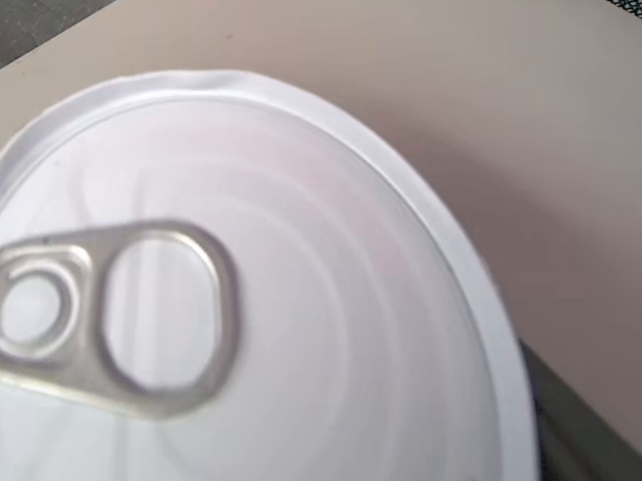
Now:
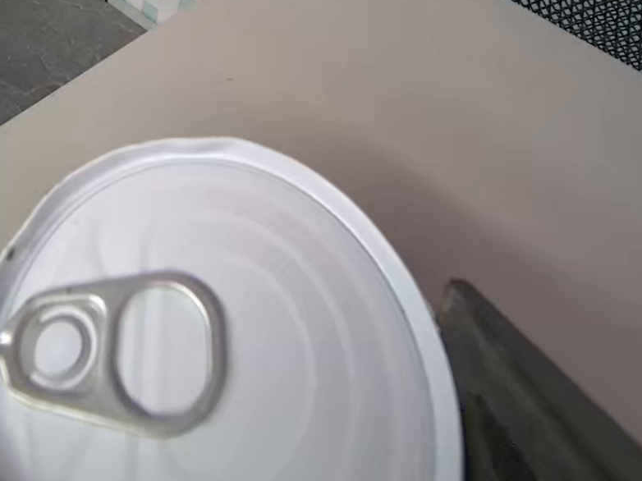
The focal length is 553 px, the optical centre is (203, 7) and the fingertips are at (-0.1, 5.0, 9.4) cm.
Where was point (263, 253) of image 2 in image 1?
[282, 202]
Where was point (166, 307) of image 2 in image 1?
[165, 262]
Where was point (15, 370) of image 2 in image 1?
out of view
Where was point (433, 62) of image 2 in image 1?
[447, 19]
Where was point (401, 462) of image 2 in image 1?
[459, 452]
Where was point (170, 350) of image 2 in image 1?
[169, 313]
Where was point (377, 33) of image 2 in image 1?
out of view
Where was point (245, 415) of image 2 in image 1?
[263, 392]
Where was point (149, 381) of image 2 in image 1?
[144, 350]
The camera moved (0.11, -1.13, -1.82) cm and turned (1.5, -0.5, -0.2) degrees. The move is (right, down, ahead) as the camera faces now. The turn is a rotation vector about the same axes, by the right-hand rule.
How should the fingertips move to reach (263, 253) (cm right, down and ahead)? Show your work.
In image 1: (282, 202)
Lens distortion: small, but non-square pixels can throw off triangulation
Depth ≈ 8.4 cm
Right of the camera ≈ 0.9 cm
Down from the camera ≈ 3.5 cm
From the fingertips = (right, down, depth) − fingertips = (0.9, 3.5, 8.4) − (-0.1, 5.0, 9.4) = (1.0, -1.5, -1.0) cm
Would the fingertips close on that exact spot? maybe
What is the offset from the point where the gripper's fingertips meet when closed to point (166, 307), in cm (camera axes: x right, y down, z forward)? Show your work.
In image 1: (165, 262)
Lens distortion: small, but non-square pixels can throw off triangulation
Depth ≈ 8.4 cm
Right of the camera ≈ -0.6 cm
Down from the camera ≈ 4.3 cm
From the fingertips = (right, down, depth) − fingertips = (-0.6, 4.3, 8.4) − (-0.1, 5.0, 9.4) = (-0.5, -0.7, -1.0) cm
Would the fingertips close on that exact spot? maybe
